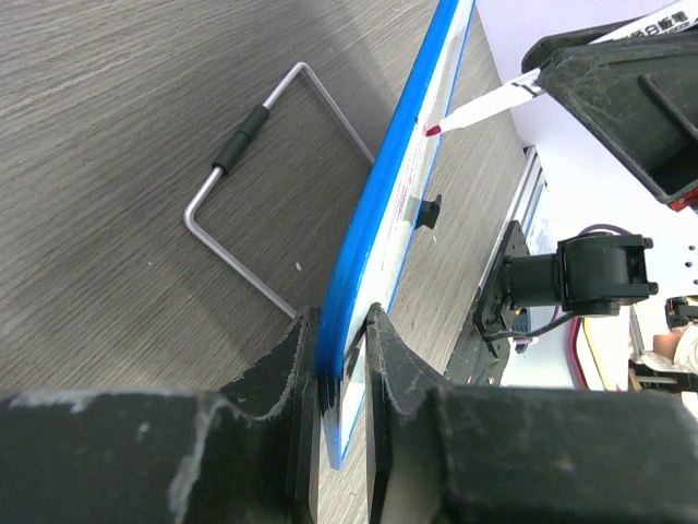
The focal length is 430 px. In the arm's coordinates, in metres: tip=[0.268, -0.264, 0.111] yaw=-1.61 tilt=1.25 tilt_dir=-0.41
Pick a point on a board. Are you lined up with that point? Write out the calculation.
Board: pixel (374, 250)
Spot straight below the gripper: (194, 328)
Gap right in the picture ~ -0.027 m, ignoring height (the point only appears right of the landing spot because of the viewpoint)
Gap up in the picture ~ 0.013 m
Picture right, in the arm's axes = (cos(yaw), sin(yaw)) = (cos(-1.61), sin(-1.61)) = (-0.039, -0.999)
Picture up, in the arm's axes = (-sin(yaw), cos(yaw)) = (0.999, -0.039)
Move = gap right * picture right + gap up * picture up = -0.027 * (-0.039, -0.999) + 0.013 * (0.999, -0.039) = (0.014, 0.026) m
Target = tip + move = (0.268, -0.264) + (0.014, 0.026) = (0.282, -0.238) m
Length of the move = sqrt(0.014**2 + 0.026**2) = 0.030 m
Lined up (within 0.02 m)? 0.030 >= 0.02, so no
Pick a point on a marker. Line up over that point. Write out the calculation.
Marker: pixel (674, 19)
Spot straight below the gripper: (194, 328)
Gap right in the picture ~ 0.068 m
Gap up in the picture ~ 0.106 m
Picture right, in the arm's axes = (cos(yaw), sin(yaw)) = (cos(-1.61), sin(-1.61)) = (-0.039, -0.999)
Picture up, in the arm's axes = (-sin(yaw), cos(yaw)) = (0.999, -0.039)
Move = gap right * picture right + gap up * picture up = 0.068 * (-0.039, -0.999) + 0.106 * (0.999, -0.039) = (0.103, -0.072) m
Target = tip + move = (0.268, -0.264) + (0.103, -0.072) = (0.371, -0.336) m
Length of the move = sqrt(0.103**2 + (-0.072)**2) = 0.126 m
Lined up before the move (within 0.02 m)? 0.126 >= 0.02, so no
